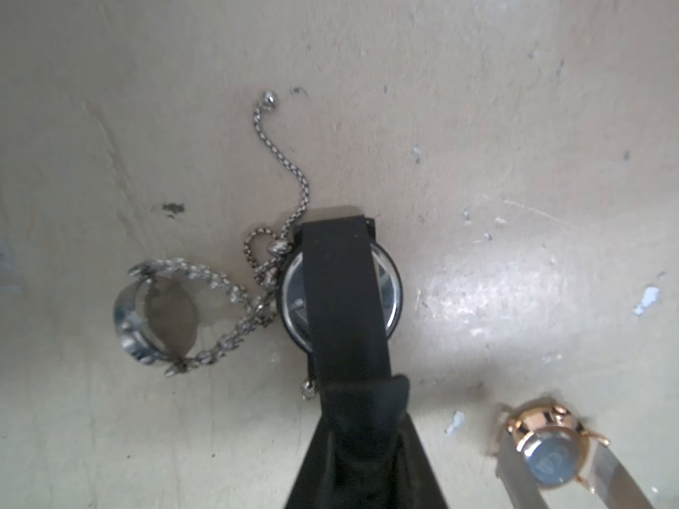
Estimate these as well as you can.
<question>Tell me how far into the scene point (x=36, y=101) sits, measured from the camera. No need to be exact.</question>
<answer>0.11 m</answer>
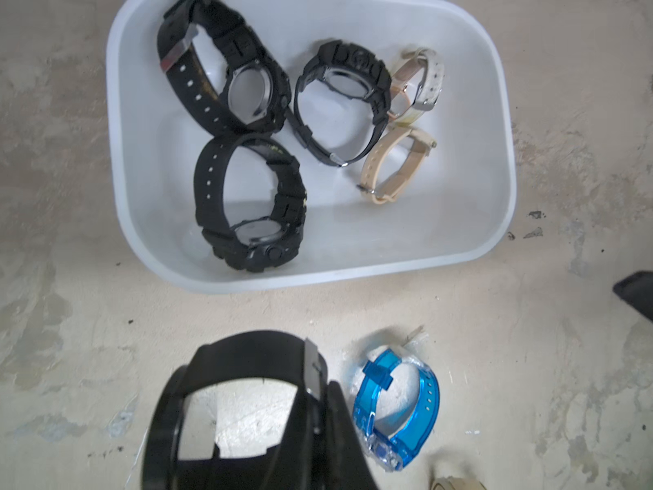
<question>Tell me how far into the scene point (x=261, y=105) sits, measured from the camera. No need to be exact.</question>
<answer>0.18 m</answer>
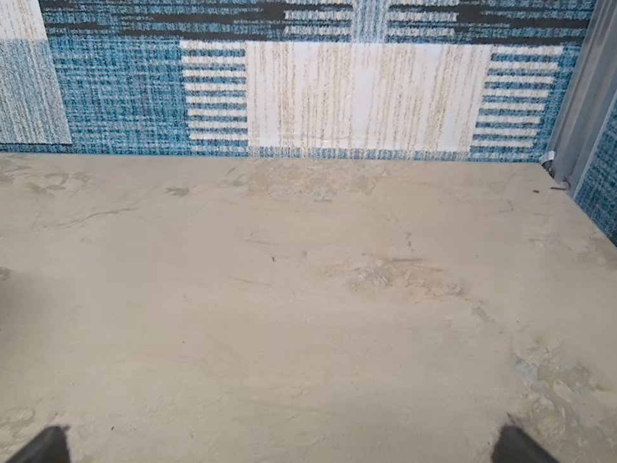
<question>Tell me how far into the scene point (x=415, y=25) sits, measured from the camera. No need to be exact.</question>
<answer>0.44 m</answer>
